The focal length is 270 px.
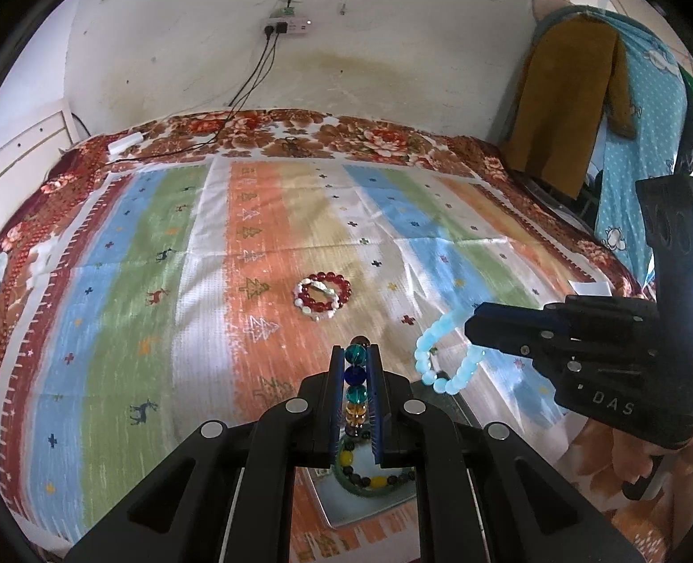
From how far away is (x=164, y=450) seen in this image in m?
0.172

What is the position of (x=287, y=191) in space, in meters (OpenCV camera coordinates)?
(-0.131, -0.197, 0.571)

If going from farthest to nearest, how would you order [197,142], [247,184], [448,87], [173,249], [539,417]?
[448,87], [197,142], [247,184], [173,249], [539,417]

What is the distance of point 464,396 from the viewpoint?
0.899ft

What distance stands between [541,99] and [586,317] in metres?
1.298

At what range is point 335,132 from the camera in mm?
909

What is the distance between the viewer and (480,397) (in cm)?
27.2

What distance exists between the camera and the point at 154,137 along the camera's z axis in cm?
69.8

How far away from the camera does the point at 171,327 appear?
0.273 m

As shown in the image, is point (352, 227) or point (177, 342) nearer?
point (177, 342)

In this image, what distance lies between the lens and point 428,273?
44.5 centimetres

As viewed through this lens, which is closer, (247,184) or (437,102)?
(247,184)

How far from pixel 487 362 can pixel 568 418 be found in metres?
0.160

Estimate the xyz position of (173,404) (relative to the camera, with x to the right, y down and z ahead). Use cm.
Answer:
(-17.0, 11.9, 20.9)

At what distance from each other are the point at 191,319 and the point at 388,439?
0.297m

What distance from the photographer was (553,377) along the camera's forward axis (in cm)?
8.7

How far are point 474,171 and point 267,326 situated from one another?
3.645 ft

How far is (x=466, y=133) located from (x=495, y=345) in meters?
1.410

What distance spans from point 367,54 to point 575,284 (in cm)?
109.4

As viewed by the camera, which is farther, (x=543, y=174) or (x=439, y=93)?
(x=439, y=93)

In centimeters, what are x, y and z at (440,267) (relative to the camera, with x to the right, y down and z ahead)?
(16.6, -2.5, 46.5)

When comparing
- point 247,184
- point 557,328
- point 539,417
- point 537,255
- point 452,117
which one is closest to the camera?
point 557,328

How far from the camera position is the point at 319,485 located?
0.187 metres
